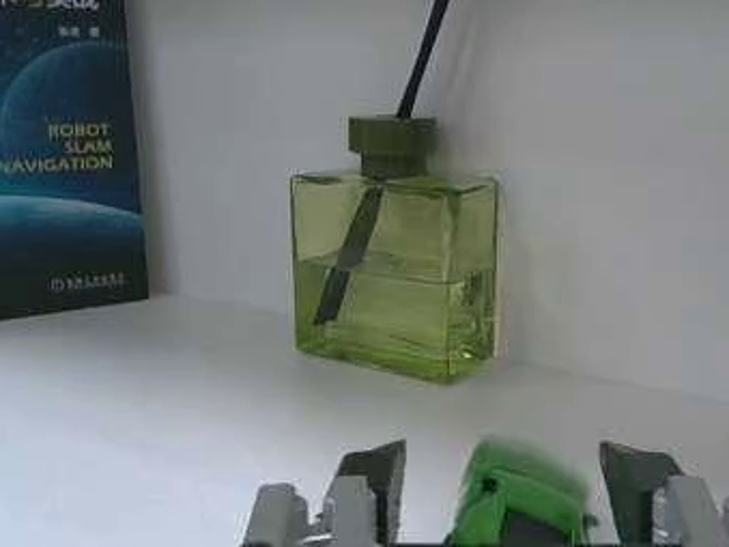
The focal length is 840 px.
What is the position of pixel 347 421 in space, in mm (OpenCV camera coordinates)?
(-6, 59, 339)

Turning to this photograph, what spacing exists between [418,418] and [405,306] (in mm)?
70

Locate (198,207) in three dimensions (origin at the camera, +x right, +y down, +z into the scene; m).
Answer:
(-0.096, -0.038, 0.508)

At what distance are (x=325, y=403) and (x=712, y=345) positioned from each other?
0.167 m

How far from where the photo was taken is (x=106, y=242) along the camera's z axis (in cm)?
51.2

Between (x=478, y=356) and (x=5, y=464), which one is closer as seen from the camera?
(x=5, y=464)

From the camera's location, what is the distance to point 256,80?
0.464m

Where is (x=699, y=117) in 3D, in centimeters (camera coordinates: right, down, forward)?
(13.7, -6.4, 33.2)

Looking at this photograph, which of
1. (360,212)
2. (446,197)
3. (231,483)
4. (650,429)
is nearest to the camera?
(231,483)

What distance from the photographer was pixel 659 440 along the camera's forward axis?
1.023 feet

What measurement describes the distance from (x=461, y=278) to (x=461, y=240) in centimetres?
1.8

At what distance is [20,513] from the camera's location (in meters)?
0.278

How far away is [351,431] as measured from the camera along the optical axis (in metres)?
0.330

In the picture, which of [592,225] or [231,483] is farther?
[592,225]

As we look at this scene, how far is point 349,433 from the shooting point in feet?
1.074

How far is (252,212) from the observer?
0.485m

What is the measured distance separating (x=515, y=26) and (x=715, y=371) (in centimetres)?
17.6

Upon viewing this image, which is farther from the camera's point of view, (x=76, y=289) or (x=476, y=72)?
(x=76, y=289)

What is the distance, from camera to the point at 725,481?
0.276 m

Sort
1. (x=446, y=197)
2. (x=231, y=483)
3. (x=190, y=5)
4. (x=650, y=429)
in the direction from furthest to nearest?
(x=190, y=5), (x=446, y=197), (x=650, y=429), (x=231, y=483)

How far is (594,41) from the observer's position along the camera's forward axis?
352 millimetres

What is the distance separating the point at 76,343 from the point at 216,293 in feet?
0.305

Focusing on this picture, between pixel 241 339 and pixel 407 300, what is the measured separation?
0.332ft
